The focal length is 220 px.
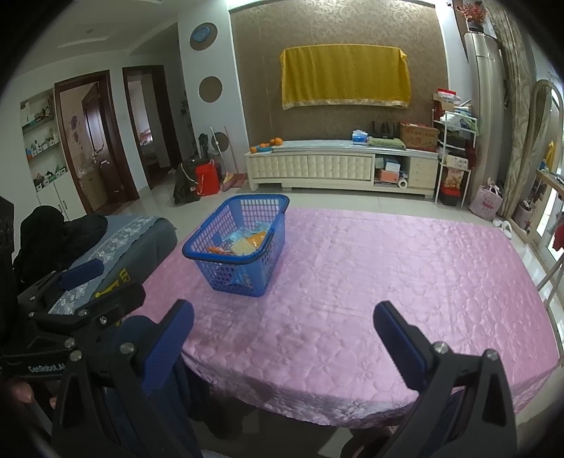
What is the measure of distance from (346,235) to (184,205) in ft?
6.31

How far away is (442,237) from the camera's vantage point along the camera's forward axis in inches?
20.57

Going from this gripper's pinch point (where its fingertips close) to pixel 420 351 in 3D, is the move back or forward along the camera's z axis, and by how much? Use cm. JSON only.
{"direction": "back", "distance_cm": 6.4}

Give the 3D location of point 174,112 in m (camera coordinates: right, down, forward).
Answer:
(-1.812, -2.118, 2.814)

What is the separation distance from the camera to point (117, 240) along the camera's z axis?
739 millimetres

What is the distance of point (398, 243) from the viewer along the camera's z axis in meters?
0.54

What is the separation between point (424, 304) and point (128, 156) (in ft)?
10.88

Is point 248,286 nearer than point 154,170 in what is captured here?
Yes

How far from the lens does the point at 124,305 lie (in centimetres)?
9.7

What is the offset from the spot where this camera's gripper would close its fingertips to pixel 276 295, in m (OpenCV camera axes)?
(-0.014, 0.083, 0.316)

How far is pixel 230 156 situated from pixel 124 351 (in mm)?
2426

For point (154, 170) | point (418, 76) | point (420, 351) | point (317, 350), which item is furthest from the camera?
point (154, 170)

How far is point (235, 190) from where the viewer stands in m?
2.15

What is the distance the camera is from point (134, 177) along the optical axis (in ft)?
8.00

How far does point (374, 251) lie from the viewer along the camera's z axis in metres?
0.53

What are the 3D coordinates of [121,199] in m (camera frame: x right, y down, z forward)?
(-2.451, -0.601, 2.576)

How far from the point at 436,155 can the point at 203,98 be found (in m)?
2.35

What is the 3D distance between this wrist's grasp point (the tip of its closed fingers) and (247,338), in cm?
28.6

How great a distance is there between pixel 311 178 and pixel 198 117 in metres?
1.47

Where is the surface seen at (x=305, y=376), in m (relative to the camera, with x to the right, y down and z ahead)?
(0.036, 0.220, 0.296)

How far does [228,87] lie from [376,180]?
172.8cm

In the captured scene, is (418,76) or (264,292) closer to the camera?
(264,292)

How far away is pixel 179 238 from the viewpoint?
1.54 metres

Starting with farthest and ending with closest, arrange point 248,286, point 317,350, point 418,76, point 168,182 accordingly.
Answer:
point 168,182 → point 418,76 → point 248,286 → point 317,350

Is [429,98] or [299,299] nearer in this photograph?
[299,299]

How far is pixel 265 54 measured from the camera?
1496mm

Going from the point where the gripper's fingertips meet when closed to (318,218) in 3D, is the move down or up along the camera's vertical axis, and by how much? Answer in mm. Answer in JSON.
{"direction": "up", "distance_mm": 102}
